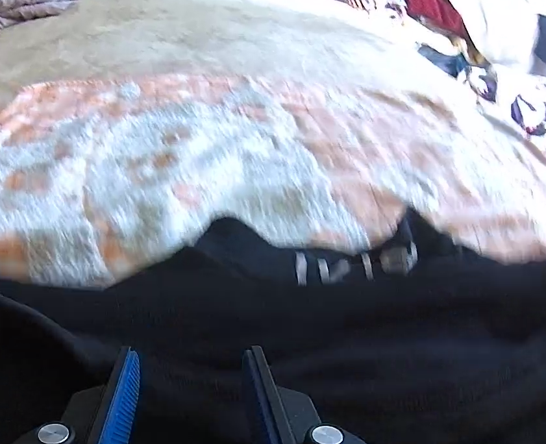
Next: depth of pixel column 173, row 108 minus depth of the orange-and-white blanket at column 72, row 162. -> 10.0 cm
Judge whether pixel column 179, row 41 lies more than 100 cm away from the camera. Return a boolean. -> false
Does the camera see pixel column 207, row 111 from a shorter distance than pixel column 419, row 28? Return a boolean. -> true
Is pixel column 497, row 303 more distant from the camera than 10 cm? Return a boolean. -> true
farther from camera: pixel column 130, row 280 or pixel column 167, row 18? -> pixel column 167, row 18
